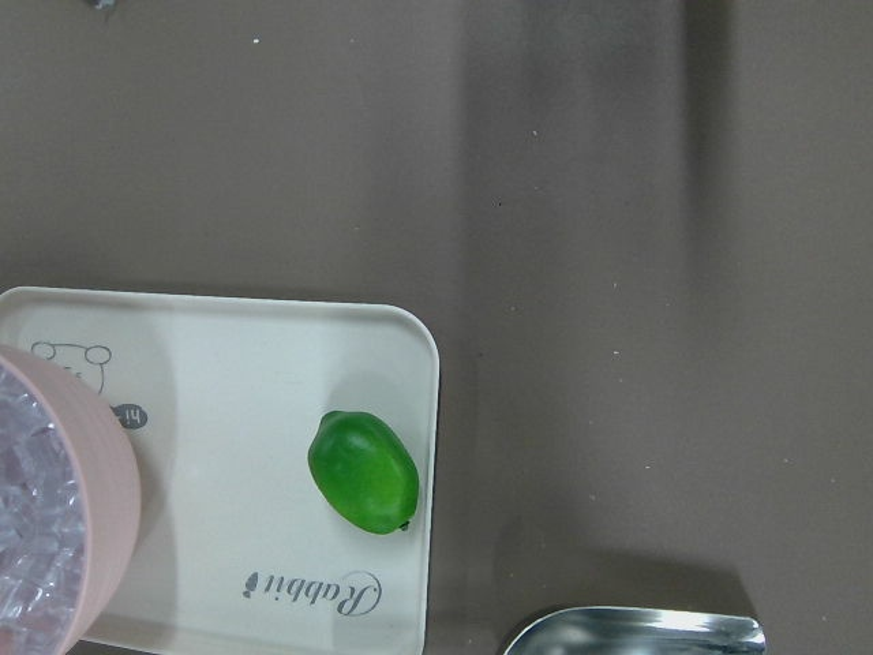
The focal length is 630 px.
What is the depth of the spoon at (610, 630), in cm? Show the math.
Physical span ≈ 12.5 cm
Endpoints: (521, 630), (761, 630)
Span in the image = 761 − 521 = 240 px
Distance from the camera = focal length × physical span ÷ span in the image = 630 × 12.5 ÷ 240 = 32.8 cm
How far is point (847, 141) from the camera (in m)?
0.325
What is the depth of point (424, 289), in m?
0.368
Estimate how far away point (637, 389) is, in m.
0.345
